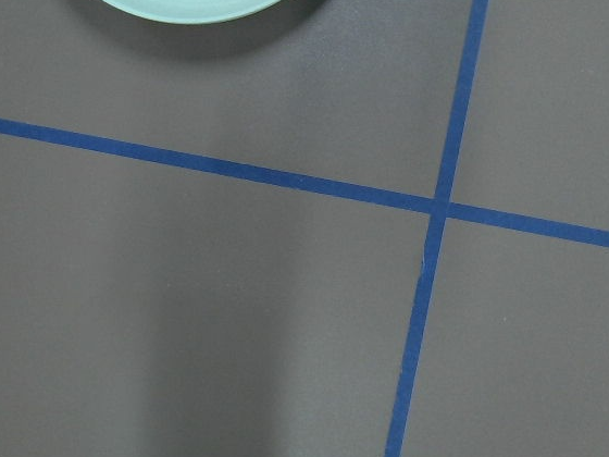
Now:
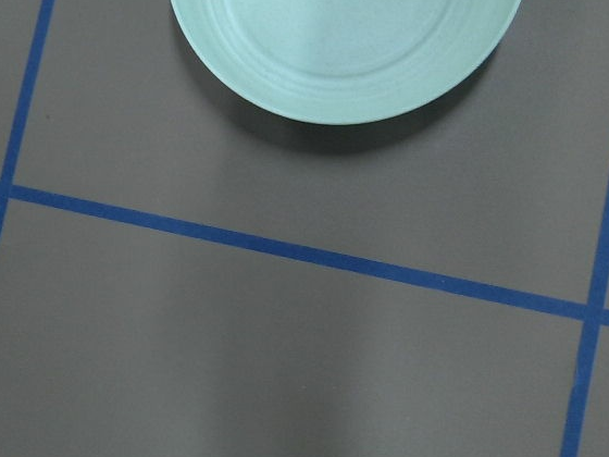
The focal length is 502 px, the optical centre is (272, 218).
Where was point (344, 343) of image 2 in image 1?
[210, 242]
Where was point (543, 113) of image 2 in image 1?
[396, 17]
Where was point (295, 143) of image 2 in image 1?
[162, 49]
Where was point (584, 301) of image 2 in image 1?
[432, 196]
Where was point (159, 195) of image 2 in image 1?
[31, 103]
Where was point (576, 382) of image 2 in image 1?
[423, 271]
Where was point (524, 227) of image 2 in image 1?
[377, 127]
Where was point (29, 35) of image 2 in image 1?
out of view
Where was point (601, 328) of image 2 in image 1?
[447, 220]
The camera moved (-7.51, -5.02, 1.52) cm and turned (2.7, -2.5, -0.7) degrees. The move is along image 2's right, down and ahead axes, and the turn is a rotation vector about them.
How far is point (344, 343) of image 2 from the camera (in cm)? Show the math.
Match in image 1: (210, 242)
Lens distortion: small
With the camera's turn undone = (210, 242) rotated by (-2.7, 2.5, 0.7) degrees = (232, 265)
Shift in x = 232 − 344 = -112 px
Pixels from centre = 232 − 272 = -40 px
Depth = (focal length × move right − pixels from centre × move ahead) / shift = (502 × (-7.51) − (-40) × 1.52) / (-112) = (-3770.02 − (-60.8)) / (-112) = -3709.22 / (-112) = 33.1 cm
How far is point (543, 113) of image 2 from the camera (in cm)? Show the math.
Match in image 1: (396, 17)
Lens distortion: small
With the camera's turn undone = (396, 17) rotated by (-2.7, 2.5, 0.7) degrees = (419, 43)
Shift in x = 419 − 543 = -124 px
Pixels from centre = 419 − 272 = 147 px
Depth = (focal length × move right − pixels from centre × move ahead) / shift = (502 × (-7.51) − 147 × 1.52) / (-124) = (-3770.02 − 223.44) / (-124) = -3993.46 / (-124) = 32.2 cm
